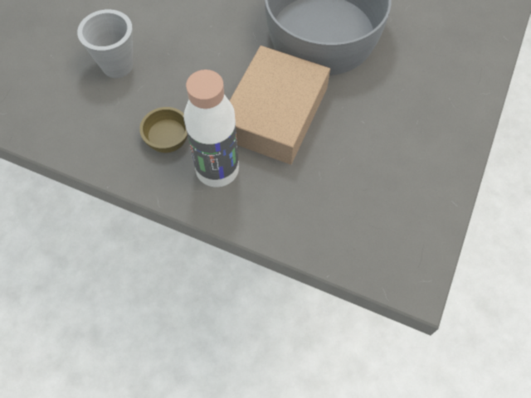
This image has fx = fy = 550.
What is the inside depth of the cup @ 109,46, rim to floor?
Approx. 6 centimeters
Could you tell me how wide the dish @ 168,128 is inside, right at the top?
Approx. 5 centimeters
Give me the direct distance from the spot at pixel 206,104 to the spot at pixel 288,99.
Approx. 14 centimeters
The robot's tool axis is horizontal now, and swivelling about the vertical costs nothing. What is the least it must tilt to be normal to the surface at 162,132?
Approx. 90°
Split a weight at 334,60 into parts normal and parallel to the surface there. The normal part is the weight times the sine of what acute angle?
Approx. 6°
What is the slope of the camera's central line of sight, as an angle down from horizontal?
Approx. 63°
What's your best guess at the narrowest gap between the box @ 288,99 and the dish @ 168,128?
Approx. 3 centimeters
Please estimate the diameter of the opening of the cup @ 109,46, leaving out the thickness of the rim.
Approx. 5 centimeters
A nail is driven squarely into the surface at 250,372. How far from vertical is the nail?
Approx. 0°
